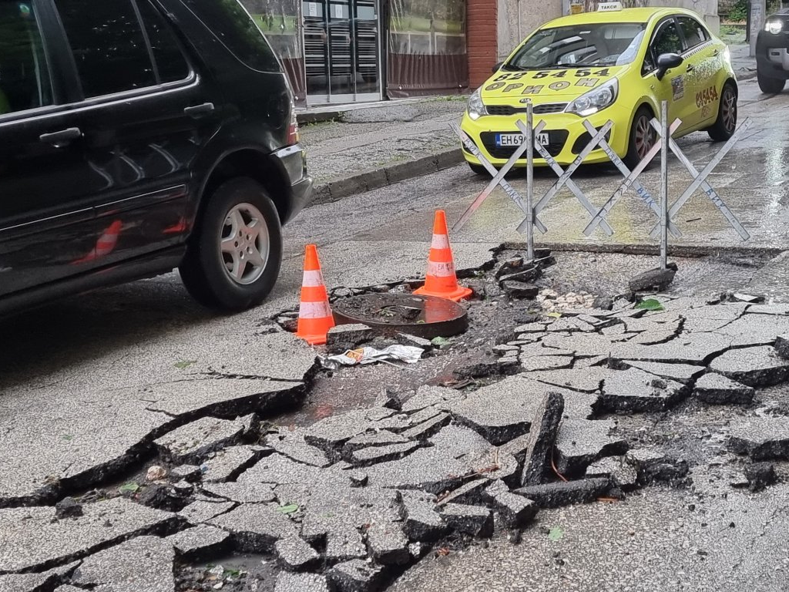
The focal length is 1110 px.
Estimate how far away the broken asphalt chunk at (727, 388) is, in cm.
478.9
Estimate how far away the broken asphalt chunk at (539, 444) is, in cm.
413.3
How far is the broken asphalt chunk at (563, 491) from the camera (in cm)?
385.7
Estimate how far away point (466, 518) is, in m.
3.609
